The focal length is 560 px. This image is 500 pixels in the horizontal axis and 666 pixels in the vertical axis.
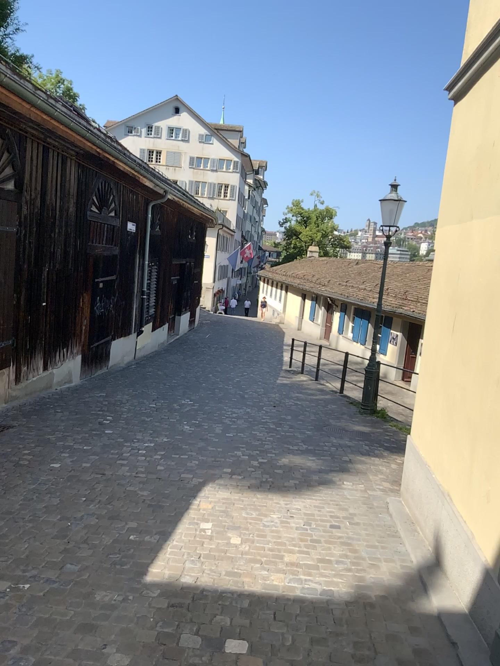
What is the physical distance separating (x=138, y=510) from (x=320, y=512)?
1410mm

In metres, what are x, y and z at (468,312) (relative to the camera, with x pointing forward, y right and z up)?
(3.51, 1.37, 0.12)

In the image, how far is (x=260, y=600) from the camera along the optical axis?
2973 millimetres

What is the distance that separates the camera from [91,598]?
2.86m

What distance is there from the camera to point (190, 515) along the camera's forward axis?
416 centimetres

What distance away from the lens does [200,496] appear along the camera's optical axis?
4555 mm

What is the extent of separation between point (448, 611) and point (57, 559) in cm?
222

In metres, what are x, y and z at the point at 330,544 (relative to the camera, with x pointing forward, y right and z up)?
(3.82, 0.55, -1.46)

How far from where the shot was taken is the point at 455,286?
3.87 m

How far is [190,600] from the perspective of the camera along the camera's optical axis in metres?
2.92

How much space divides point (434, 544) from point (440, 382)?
1.09 meters

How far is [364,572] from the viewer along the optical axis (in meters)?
3.43

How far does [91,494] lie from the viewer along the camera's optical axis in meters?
4.45

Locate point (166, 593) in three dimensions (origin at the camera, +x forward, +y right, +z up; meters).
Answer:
(2.98, -0.45, -1.40)

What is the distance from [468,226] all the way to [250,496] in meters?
2.70

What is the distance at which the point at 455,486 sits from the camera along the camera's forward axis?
338 cm
